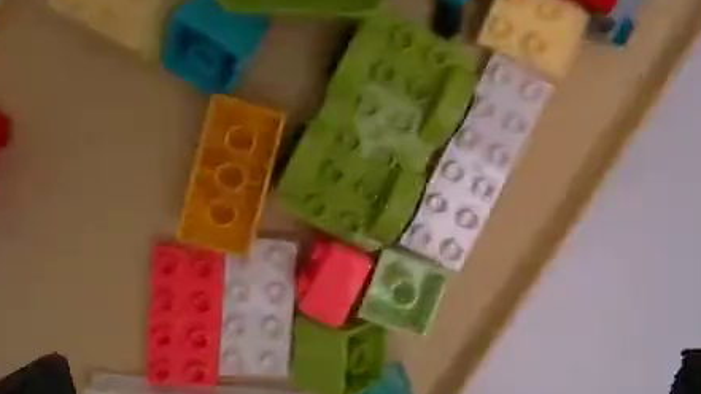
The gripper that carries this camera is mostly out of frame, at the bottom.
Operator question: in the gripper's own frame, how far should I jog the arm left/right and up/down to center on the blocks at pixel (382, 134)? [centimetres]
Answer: Right by 0.2cm, down by 3.2cm
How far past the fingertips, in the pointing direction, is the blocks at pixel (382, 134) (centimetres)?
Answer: Roughly 17.2cm
